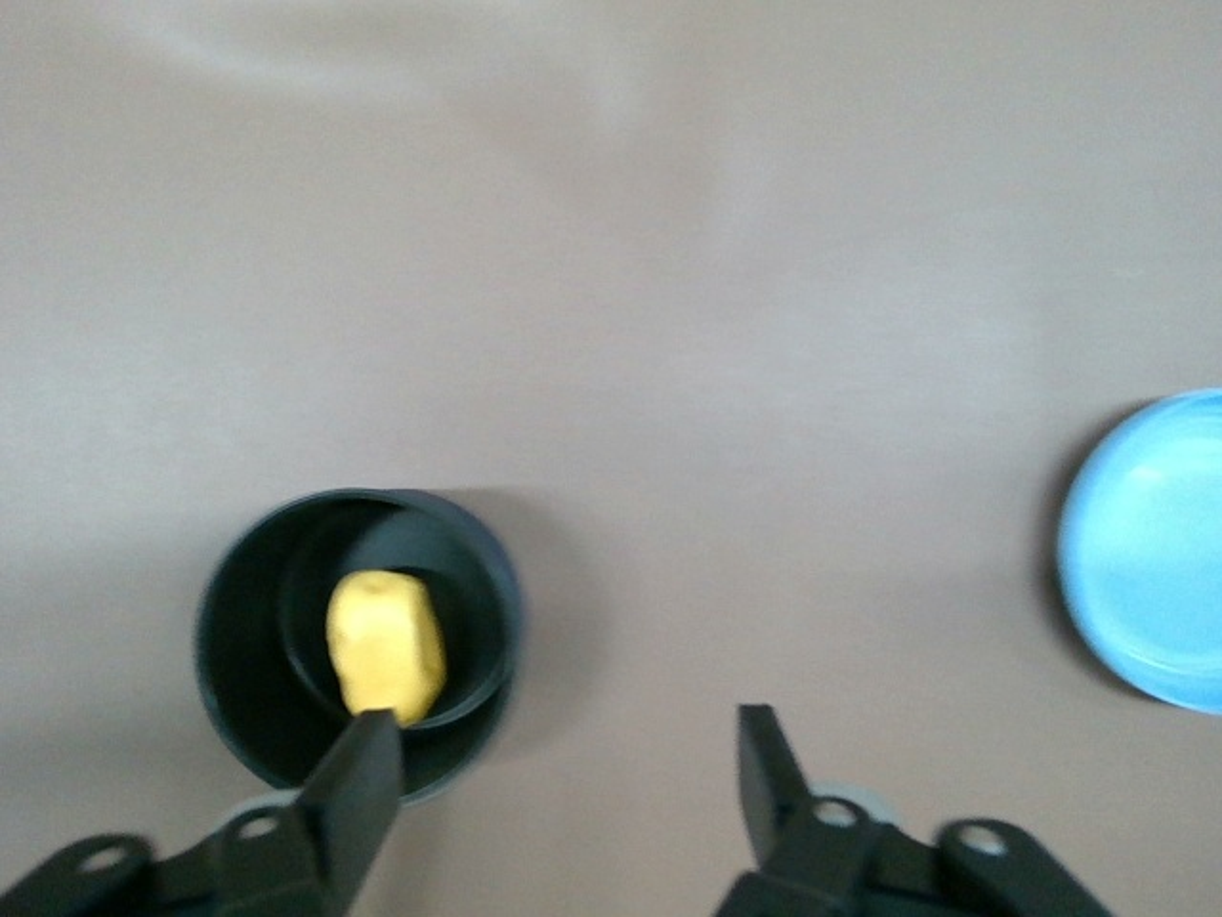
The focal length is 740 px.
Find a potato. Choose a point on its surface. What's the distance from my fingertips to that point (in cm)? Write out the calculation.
Where the fingertips would meet: at (567, 730), depth ≈ 16.4 cm
Potato: at (388, 646), depth ≈ 41.4 cm
Forward = object depth - fingertip depth = 41.4 - 16.4 = 25.0 cm
Right of the fingertips ≈ -11.7 cm
Down from the fingertips ≈ 4.4 cm
Straight-line distance = sqrt(forward^2 + right^2 + down^2) = sqrt(25.0^2 + (-11.7)^2 + 4.4^2) = 28.0 cm
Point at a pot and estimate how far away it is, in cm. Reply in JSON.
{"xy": [251, 688], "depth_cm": 41.6}
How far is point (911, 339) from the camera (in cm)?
46.7
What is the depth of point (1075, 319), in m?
0.467
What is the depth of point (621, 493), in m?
0.468
